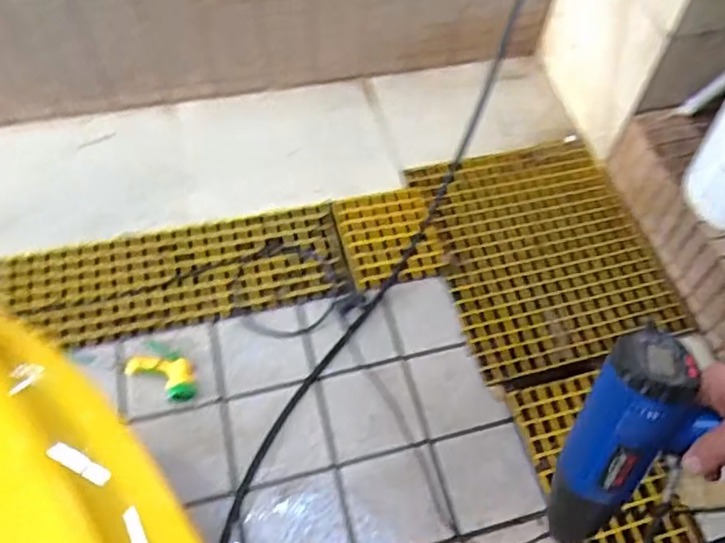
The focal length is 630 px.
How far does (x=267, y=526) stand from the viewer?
4.288 feet

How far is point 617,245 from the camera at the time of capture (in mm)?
1662

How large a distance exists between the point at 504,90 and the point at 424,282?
26.94 inches

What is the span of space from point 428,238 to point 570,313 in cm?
42.5

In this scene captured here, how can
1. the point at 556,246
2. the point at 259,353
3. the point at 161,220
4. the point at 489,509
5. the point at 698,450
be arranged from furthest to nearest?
the point at 161,220 → the point at 556,246 → the point at 259,353 → the point at 489,509 → the point at 698,450

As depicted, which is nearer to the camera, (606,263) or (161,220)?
(606,263)

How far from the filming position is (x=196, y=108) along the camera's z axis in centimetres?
194.1

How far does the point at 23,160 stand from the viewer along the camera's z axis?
1949 millimetres

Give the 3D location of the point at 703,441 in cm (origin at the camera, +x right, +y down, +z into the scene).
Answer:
(26.5, 13.3, 46.8)

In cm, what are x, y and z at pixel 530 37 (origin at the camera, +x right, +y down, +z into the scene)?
(52.7, -72.9, 191.9)

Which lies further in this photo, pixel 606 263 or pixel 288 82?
pixel 288 82

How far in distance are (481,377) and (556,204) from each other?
572mm

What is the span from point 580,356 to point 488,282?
301 millimetres

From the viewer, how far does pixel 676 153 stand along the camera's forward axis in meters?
1.561

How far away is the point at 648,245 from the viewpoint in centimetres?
164.6

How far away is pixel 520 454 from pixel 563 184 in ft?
2.611

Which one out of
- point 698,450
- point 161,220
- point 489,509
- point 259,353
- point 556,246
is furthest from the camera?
point 161,220

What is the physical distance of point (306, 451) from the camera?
138.8 cm

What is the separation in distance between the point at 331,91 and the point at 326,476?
1201 millimetres

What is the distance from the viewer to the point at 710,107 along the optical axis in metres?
1.563

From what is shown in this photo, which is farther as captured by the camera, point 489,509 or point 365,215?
point 365,215

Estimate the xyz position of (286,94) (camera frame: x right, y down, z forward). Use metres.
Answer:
(-0.232, -0.556, 1.990)

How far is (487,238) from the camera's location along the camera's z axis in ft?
5.588
